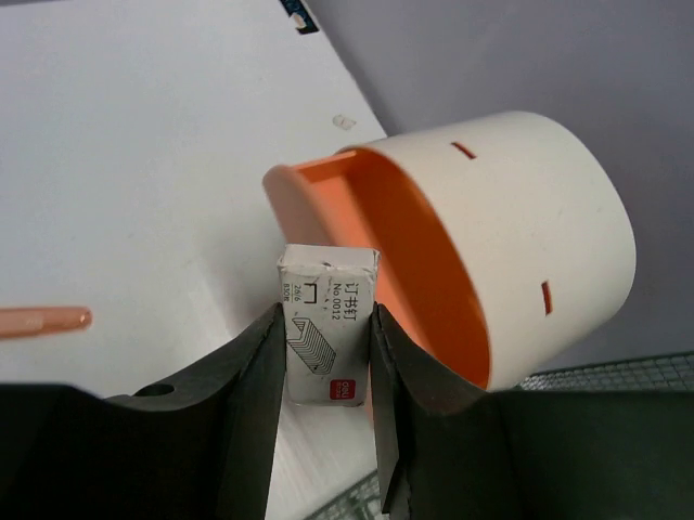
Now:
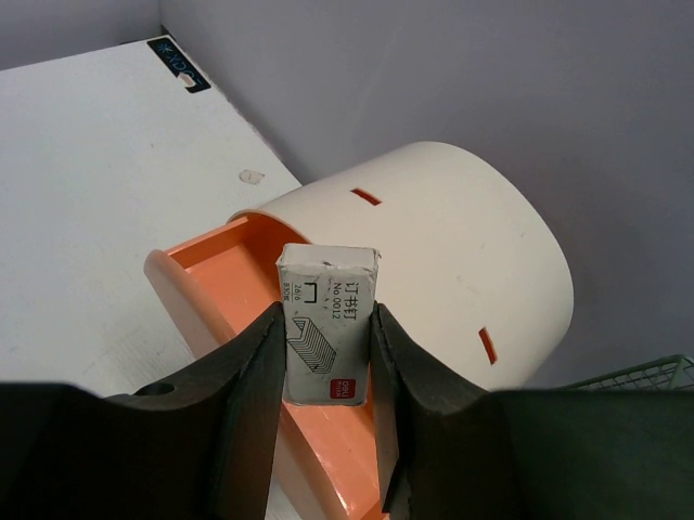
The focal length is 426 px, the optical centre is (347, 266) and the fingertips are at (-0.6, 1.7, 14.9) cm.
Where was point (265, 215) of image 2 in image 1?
[372, 151]
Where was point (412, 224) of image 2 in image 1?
[500, 182]
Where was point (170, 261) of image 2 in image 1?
[294, 175]
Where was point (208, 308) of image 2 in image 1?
[325, 217]
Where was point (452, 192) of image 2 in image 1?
[540, 160]
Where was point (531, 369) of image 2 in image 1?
[580, 331]
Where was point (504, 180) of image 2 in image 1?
[591, 156]
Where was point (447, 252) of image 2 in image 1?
[526, 212]
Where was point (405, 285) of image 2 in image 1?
[483, 233]
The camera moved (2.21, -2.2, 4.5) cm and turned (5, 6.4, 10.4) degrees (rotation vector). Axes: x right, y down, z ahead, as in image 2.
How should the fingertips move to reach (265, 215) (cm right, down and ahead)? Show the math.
Same point in image 1: (372, 151)
Lens distortion: small
With the camera's turn undone = (372, 151) rotated by (-5, -6.4, -10.4) degrees = (307, 191)
Disparity in x = 307 - 265 = 42 px
Pixels from centre = 307 - 347 = -40 px
Depth = (focal length × move right - pixels from centre × move ahead) / disparity = (426 × 2.21 - (-40) × 4.5) / 42 = (941.46 - (-180)) / 42 = 1121.46 / 42 = 26.7 cm
Right of the camera = (x - centre x) × depth / focal length = (265 - 347) × 26.7 / 426 = -5.1 cm
Down from the camera = (y - centre y) × depth / focal length = (215 - 266) × 26.7 / 426 = -3.2 cm
From the fingertips = (right, down, depth) - fingertips = (-5.1, -3.2, 26.7) - (-0.6, 1.7, 14.9) = (-4.5, -4.9, 11.8) cm
If I closed now, would that point be between the fingertips? no
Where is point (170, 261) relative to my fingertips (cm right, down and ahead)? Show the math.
Same point in image 1: (294, 175)
Lens distortion: small
With the camera's turn undone = (294, 175) rotated by (-5, -6.4, -10.4) degrees = (234, 227)
Disparity in x = 234 - 170 = 64 px
Pixels from centre = 234 - 347 = -113 px
Depth = (focal length × move right - pixels from centre × move ahead) / disparity = (426 × 2.21 - (-113) × 4.5) / 64 = (941.46 - (-508.5)) / 64 = 1449.96 / 64 = 22.7 cm
Right of the camera = (x - centre x) × depth / focal length = (170 - 347) × 22.7 / 426 = -9.4 cm
Down from the camera = (y - centre y) × depth / focal length = (261 - 266) × 22.7 / 426 = -0.3 cm
From the fingertips = (right, down, depth) - fingertips = (-9.4, -0.3, 22.7) - (-0.6, 1.7, 14.9) = (-8.8, -2.0, 7.8) cm
If I closed now, would that point be between the fingertips? no
